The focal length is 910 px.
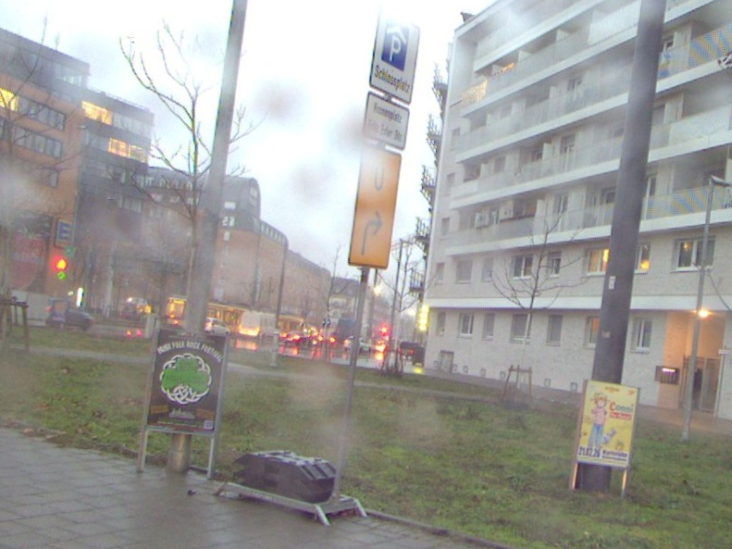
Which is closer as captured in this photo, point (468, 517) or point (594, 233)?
point (468, 517)

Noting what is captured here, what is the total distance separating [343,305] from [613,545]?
113 inches

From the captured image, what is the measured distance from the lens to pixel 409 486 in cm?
899

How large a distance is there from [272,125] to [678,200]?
30093 millimetres

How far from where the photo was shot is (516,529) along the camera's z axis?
23.9 feet

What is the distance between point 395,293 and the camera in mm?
7198

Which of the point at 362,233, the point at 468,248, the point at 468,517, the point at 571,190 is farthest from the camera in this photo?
the point at 468,248

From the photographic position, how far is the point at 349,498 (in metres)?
7.33

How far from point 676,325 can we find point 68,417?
29472 mm

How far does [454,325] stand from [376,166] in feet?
162

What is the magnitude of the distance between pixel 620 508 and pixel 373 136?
459cm

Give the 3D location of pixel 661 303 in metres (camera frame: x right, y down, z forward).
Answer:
(11.72, 1.04, 35.33)

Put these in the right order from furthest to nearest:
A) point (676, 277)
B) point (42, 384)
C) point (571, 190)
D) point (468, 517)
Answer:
point (571, 190) > point (676, 277) > point (42, 384) > point (468, 517)

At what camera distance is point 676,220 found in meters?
34.3

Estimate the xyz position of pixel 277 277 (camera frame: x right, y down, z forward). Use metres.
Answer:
(-0.67, 0.03, 7.12)

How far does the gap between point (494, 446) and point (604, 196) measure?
3072 centimetres

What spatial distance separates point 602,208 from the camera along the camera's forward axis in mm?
39507

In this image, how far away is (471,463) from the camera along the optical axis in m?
11.4

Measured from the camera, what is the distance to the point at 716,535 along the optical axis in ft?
26.4

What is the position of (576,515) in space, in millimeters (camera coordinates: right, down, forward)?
(2065, 2257, 8628)

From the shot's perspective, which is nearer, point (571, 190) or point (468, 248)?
point (571, 190)

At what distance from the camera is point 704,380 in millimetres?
34305
